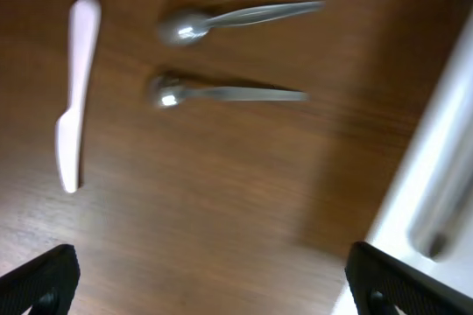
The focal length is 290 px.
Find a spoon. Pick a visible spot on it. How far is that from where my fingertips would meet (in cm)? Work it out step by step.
Where the fingertips would meet: pixel (212, 258), depth ≈ 9.5 cm
Spoon: pixel (170, 92), depth ≈ 24.9 cm
Forward = object depth - fingertip depth = 24.9 - 9.5 = 15.4 cm
Right of the fingertips ≈ -3.8 cm
Down from the fingertips ≈ -9.2 cm
Straight-line distance = √(forward² + right² + down²) = √(15.4² + (-3.8)² + (-9.2)²) = 18.3 cm
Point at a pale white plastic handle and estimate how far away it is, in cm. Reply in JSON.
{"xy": [78, 88], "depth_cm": 25.7}
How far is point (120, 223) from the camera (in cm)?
28.3
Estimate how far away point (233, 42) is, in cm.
23.6
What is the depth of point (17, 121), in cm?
27.2
